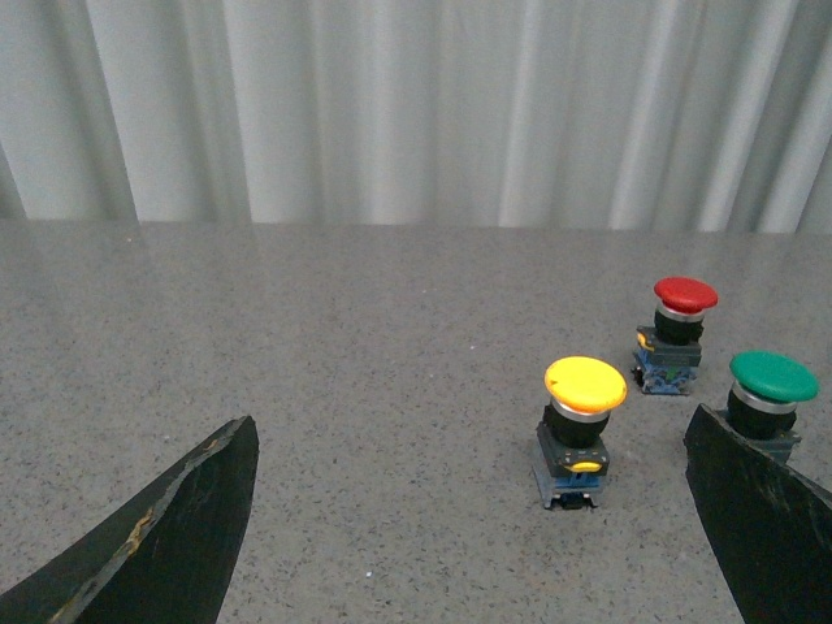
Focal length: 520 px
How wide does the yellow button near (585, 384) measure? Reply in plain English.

That'd be about 0.038 m.

